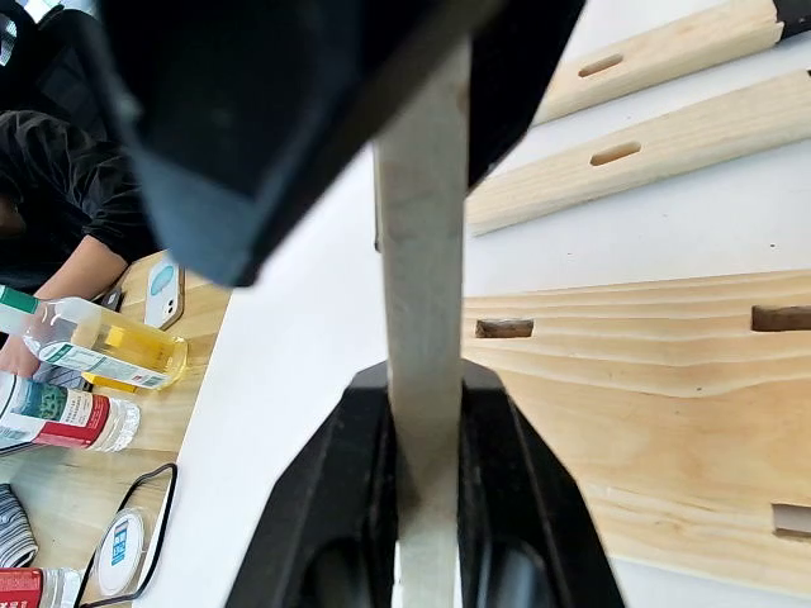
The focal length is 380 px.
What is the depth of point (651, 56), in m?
0.277
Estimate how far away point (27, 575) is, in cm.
38.5
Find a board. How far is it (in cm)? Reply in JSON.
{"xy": [674, 408], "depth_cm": 18.0}
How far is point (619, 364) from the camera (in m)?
0.200
